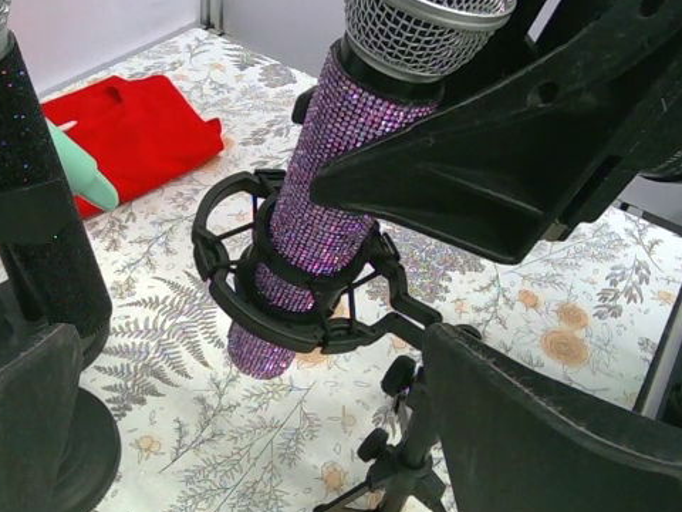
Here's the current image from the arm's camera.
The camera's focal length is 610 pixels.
Question: Robot self-check: advance 3 cm in gripper direction; still short of the small tripod stand at <401, 474>?
Answer: Yes

Question: Left or right: where is the small tripod stand at <401, 474> relative to the jaws?
Answer: right

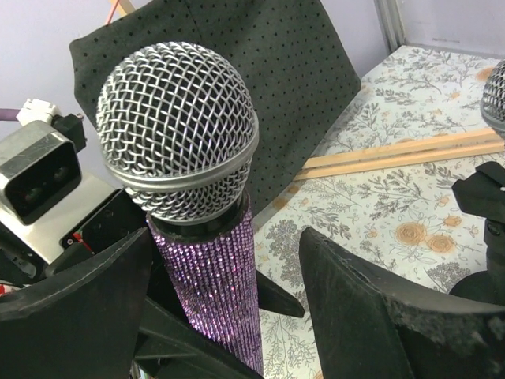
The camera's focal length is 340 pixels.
Question: Left or right: where is the purple microphone at <175, 118> relative to the jaws?
Answer: left

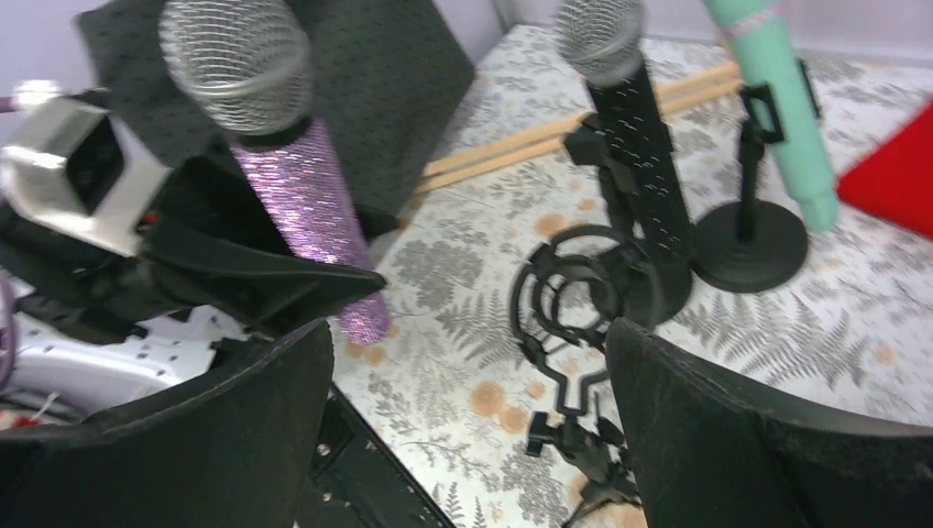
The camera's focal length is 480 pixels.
Question: Left or right: where is the mint-green microphone at <763, 68> relative to the jaws?
Answer: right

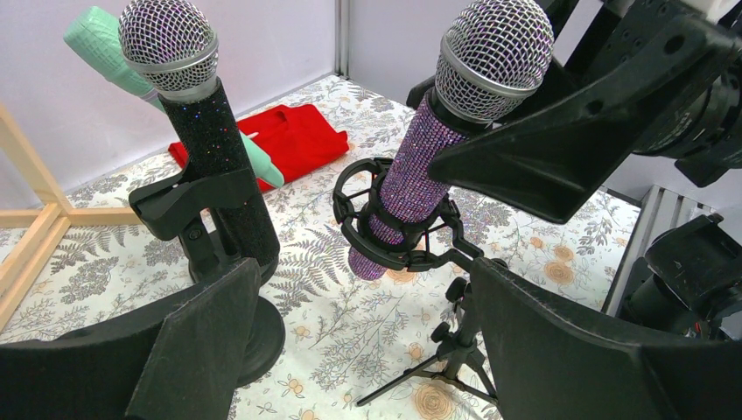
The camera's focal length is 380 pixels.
Question: Left or right: where is the mint-green microphone at <91, 35> relative to the jaws?
Answer: left

